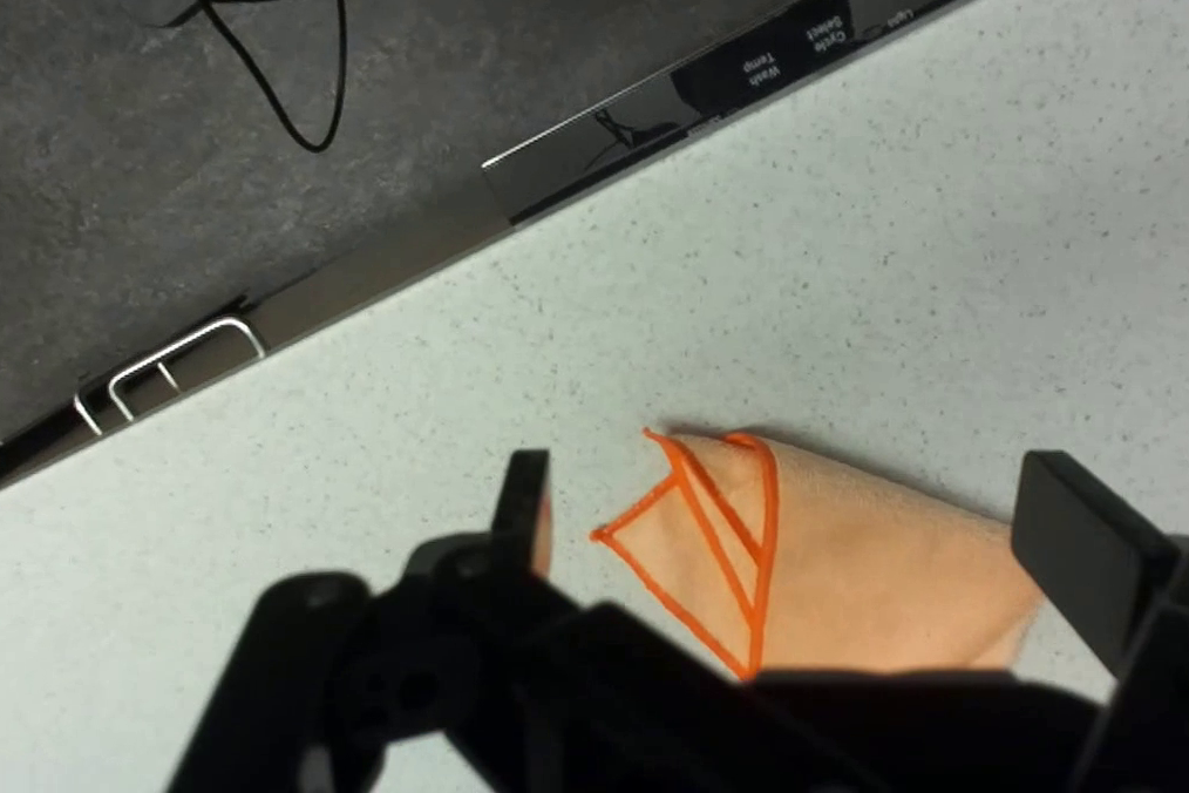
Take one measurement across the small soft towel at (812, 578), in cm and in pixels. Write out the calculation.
Actual size ≈ 18.8 cm
Edge pixels: (625, 514), (1017, 648)
Apparent size = √((1017 - 625)² + (648 - 514)²) = 414 px
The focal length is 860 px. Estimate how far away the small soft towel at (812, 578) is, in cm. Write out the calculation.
Depth = focal length × actual size / apparent size = 860 × 18.8 / 414 = 39.1 cm
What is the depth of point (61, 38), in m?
1.226
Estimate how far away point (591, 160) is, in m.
0.382
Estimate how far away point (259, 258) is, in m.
1.329
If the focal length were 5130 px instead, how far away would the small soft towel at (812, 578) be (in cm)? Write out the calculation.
Depth = focal length × actual size / apparent size = 5130 × 18.8 / 414 = 233.0 cm
